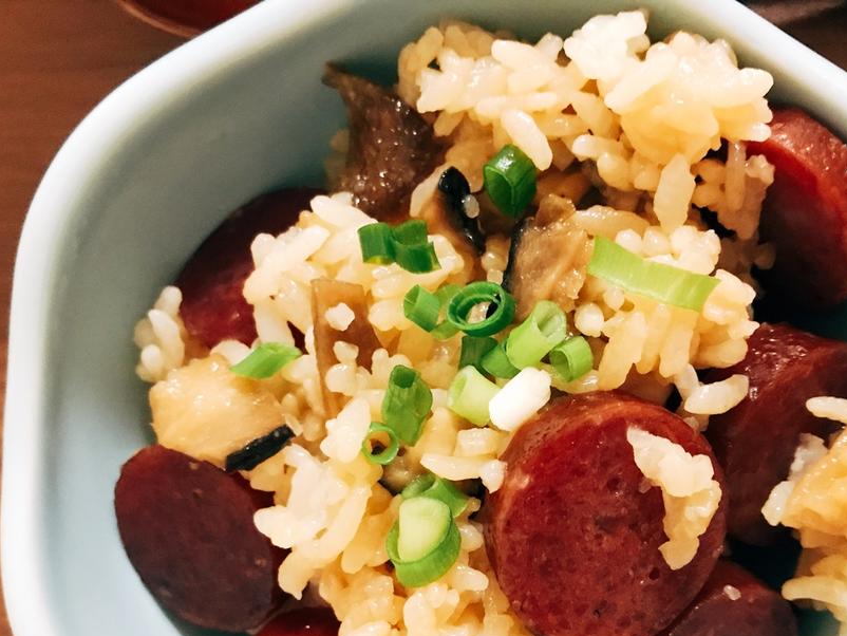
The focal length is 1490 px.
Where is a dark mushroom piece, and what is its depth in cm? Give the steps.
Location: (382, 146)
Endpoints: (362, 77), (403, 217)
Size in pixels = sqrt((403 - 362)**2 + (217 - 77)**2) = 146 px
Physical size ~ 1.9 cm
Distance = focal length * physical size / size in pixels = 1490 * 1.9 / 146 = 19.4 cm
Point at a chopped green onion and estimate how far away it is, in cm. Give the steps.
Location: (650, 276)
Endpoints: (590, 257), (708, 297)
Size in pixels = sqrt((708 - 590)**2 + (297 - 257)**2) = 125 px
Physical size ~ 1.5 cm
Distance = focal length * physical size / size in pixels = 1490 * 1.5 / 125 = 17.9 cm
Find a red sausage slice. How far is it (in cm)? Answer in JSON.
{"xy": [591, 525], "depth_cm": 18.4}
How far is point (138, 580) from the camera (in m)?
0.21
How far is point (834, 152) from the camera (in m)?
0.18
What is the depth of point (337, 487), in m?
0.19
